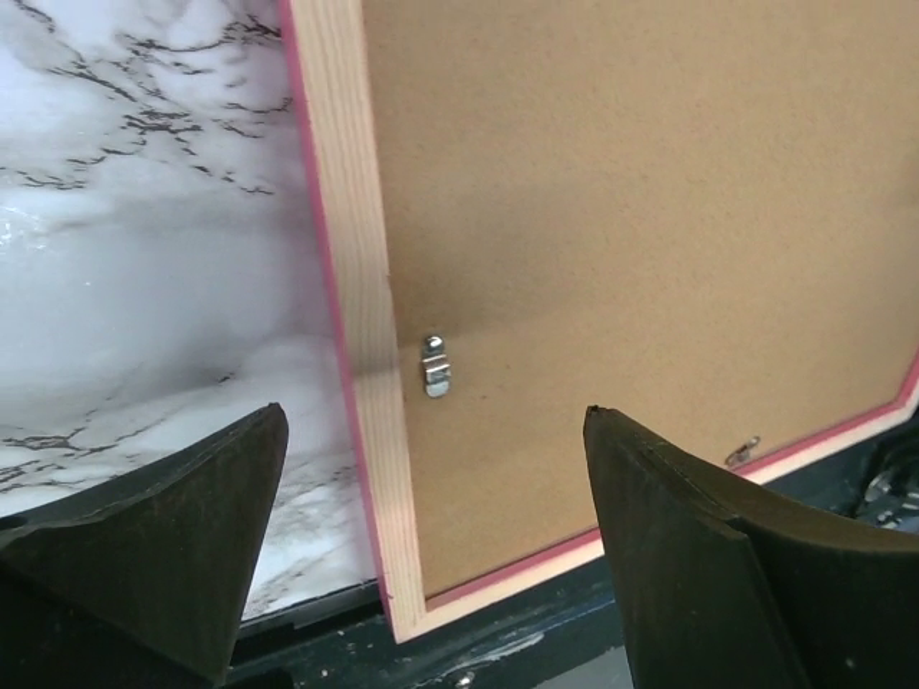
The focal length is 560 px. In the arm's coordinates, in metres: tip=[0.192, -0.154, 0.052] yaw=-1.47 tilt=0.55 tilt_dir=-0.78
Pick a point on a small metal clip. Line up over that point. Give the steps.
Small metal clip: pixel (435, 366)
Going straight down, the gripper lands at: (400, 367)
Gap right in the image ~ 0.015 m
Gap up in the image ~ -0.010 m
Image right, in the arm's axes = (cos(yaw), sin(yaw)) = (cos(-1.47), sin(-1.47)) = (0.101, -0.995)
Image up, in the arm's axes = (-sin(yaw), cos(yaw)) = (0.995, 0.101)
Move = gap right * image right + gap up * image up = 0.015 * (0.101, -0.995) + (-0.010) * (0.995, 0.101) = (-0.008, -0.016) m
Goal = tip + move = (0.192, -0.154) + (-0.008, -0.016) = (0.184, -0.170) m
Length of the move = sqrt((-0.008)**2 + (-0.016)**2) = 0.018 m
Already lined up (within 0.02 m)? 0.018 < 0.02, so yes
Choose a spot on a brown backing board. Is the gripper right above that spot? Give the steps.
Brown backing board: pixel (649, 201)
Going straight down, the gripper lands at: (400, 367)
Gap right in the image ~ 0.096 m
Gap up in the image ~ 0.038 m
Image right, in the arm's axes = (cos(yaw), sin(yaw)) = (cos(-1.47), sin(-1.47)) = (0.101, -0.995)
Image up, in the arm's axes = (-sin(yaw), cos(yaw)) = (0.995, 0.101)
Move = gap right * image right + gap up * image up = 0.096 * (0.101, -0.995) + 0.038 * (0.995, 0.101) = (0.048, -0.092) m
Goal = tip + move = (0.192, -0.154) + (0.048, -0.092) = (0.240, -0.246) m
Length of the move = sqrt(0.048**2 + (-0.092)**2) = 0.104 m
Lined up (within 0.02 m)? 0.104 >= 0.02, so no
